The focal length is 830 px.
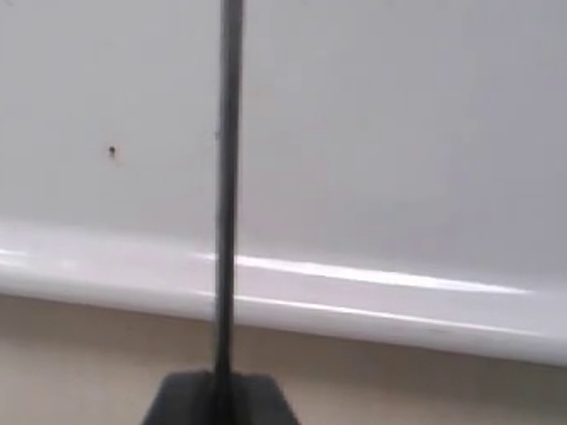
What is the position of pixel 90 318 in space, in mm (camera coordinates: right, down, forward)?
(-51, 28, 217)

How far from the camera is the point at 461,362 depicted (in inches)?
8.07

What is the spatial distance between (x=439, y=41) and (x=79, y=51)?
9.4 cm

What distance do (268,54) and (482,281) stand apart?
78mm

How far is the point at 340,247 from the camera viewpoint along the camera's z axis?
0.686 feet

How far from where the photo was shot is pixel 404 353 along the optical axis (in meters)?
0.207

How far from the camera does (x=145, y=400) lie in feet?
0.701

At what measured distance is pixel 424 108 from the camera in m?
0.209

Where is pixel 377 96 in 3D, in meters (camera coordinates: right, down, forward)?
(0.023, -0.029, 0.211)

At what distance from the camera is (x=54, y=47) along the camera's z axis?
222 mm

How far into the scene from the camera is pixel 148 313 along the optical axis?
0.705 feet

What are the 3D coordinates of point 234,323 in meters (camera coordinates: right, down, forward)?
(-0.012, 0.028, 0.207)

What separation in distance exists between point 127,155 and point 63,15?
4.3cm

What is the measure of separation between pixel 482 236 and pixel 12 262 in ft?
0.392

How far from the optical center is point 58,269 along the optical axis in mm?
211

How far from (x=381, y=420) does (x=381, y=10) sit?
102 millimetres

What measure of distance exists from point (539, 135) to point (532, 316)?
4.3 cm

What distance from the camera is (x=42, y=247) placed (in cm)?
21.5
